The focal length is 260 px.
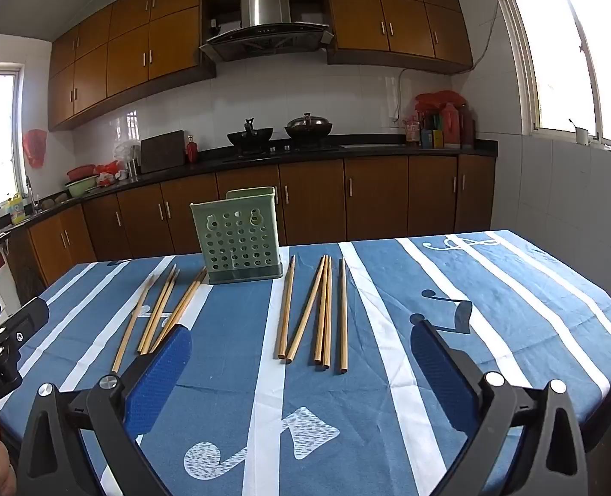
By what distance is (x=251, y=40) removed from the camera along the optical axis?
52.12 inches

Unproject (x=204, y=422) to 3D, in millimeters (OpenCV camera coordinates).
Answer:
(-93, 163, 195)

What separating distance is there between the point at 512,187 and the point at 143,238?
2.595m

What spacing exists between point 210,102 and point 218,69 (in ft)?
0.971

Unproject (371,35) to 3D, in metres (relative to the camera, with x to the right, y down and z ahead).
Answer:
(0.457, -1.462, 1.345)

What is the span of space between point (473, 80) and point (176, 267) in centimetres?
235.6

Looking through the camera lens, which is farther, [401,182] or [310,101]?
[310,101]

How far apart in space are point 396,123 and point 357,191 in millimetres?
895

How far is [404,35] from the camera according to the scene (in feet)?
4.388

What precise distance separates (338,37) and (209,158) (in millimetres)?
1352

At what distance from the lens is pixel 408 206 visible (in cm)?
162.1

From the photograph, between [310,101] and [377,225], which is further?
[310,101]

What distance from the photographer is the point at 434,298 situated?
0.352m

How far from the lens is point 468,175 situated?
5.059 ft

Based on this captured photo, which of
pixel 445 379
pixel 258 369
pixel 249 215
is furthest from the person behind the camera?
pixel 249 215

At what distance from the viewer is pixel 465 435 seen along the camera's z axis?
15.5 centimetres

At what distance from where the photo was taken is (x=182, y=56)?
131.7cm

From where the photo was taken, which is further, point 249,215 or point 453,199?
point 453,199

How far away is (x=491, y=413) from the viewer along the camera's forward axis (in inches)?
1.90

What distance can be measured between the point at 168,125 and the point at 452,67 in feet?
7.865

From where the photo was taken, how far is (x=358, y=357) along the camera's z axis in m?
0.269

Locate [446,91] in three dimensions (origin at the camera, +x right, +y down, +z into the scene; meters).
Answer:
(1.200, -1.324, 1.714)

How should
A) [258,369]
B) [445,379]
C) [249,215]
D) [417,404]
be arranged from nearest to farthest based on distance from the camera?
1. [445,379]
2. [417,404]
3. [258,369]
4. [249,215]
